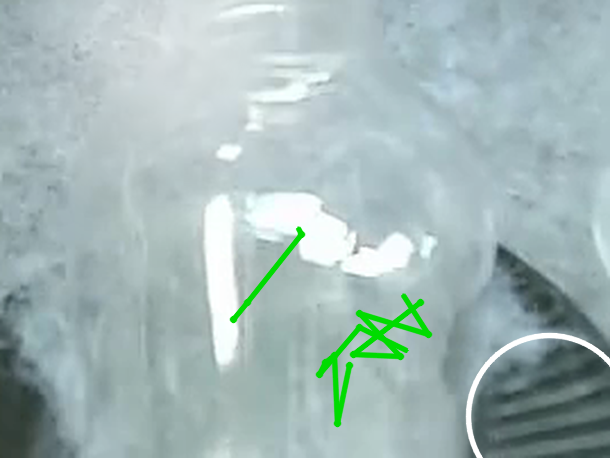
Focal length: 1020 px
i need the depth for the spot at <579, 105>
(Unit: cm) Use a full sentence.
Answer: The spot at <579, 105> sits 14.0cm from the camera.
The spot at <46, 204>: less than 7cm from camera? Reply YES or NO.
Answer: NO
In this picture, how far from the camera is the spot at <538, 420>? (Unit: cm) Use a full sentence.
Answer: The spot at <538, 420> appears at a camera distance of 10.3cm.
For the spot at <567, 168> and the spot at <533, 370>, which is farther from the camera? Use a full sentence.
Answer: Of the spot at <567, 168> and the spot at <533, 370>, the more remote from the camera is the spot at <567, 168>.
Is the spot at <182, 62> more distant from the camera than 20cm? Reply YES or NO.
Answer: NO
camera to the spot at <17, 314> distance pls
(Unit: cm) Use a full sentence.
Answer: The depth at the spot at <17, 314> is 11.7cm.
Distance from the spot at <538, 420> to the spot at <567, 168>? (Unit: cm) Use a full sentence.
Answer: The vector from the spot at <567, 168> to the spot at <538, 420> has a length of 5.1cm.
